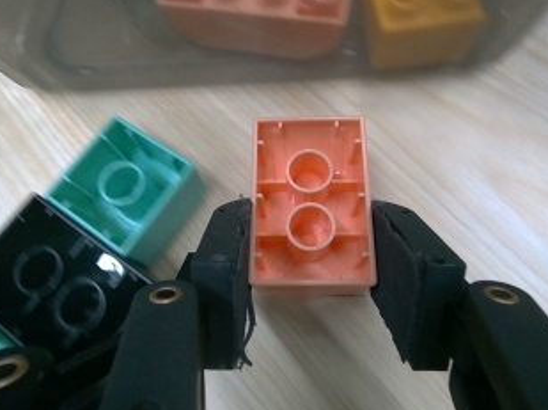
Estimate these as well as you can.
Tell me if the orange brick near (311, 171) would slide into a 0.04 m opening without touching the sides. Yes or no?
yes
From the image, estimate how long the orange brick near (311, 171) really is.
about 0.044 m
distance from the black brick near (50, 279) to the teal brick near (126, 192)?
about 0.031 m
